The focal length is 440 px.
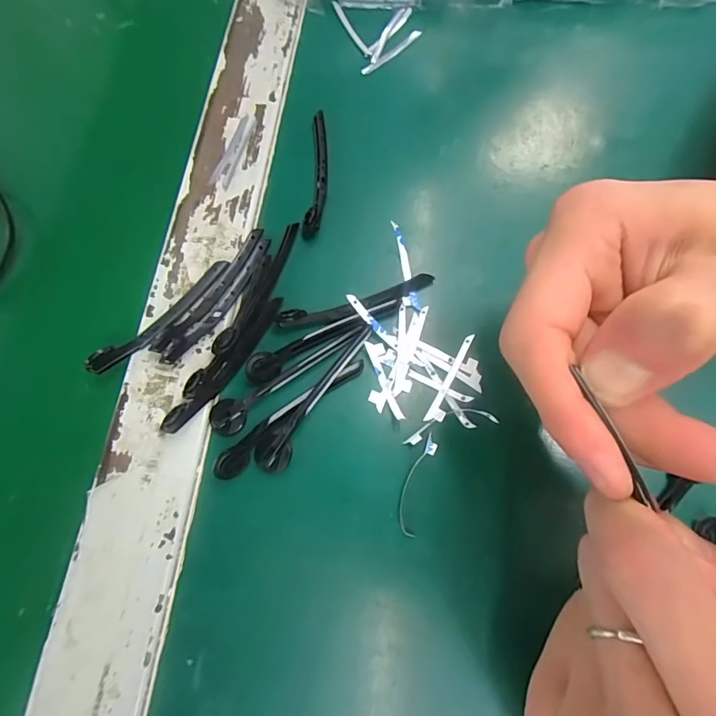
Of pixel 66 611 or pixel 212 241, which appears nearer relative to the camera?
pixel 66 611

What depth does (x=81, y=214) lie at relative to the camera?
99.5 cm

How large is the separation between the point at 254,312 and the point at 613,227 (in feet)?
0.458

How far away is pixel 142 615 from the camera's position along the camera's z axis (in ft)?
0.530

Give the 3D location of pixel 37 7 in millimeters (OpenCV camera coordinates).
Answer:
(-564, -616, 779)

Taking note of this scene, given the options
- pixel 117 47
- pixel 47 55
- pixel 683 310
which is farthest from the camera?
pixel 117 47

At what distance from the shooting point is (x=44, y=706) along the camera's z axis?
0.500 feet

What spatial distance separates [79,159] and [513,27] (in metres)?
1.013

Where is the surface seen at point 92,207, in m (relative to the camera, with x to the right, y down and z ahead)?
(-0.602, -0.341, 1.004)

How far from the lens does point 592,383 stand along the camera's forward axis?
0.117 meters

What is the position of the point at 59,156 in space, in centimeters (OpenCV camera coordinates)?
(-63.1, -42.6, 93.6)

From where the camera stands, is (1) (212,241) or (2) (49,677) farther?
(1) (212,241)

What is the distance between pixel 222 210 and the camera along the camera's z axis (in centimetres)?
21.5

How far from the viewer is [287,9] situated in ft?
0.846

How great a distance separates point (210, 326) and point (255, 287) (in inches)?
1.04

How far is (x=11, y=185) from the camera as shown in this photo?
0.915 meters

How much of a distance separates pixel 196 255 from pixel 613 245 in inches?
6.71

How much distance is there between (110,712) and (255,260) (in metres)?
0.179

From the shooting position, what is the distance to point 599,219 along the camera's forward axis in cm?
12.6

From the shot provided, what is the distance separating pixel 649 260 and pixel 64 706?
0.783 ft

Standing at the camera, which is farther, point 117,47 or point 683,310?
point 117,47

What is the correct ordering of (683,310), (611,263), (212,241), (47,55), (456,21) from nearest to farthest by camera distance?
(683,310) → (611,263) → (212,241) → (456,21) → (47,55)

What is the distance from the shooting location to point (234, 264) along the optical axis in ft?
0.668
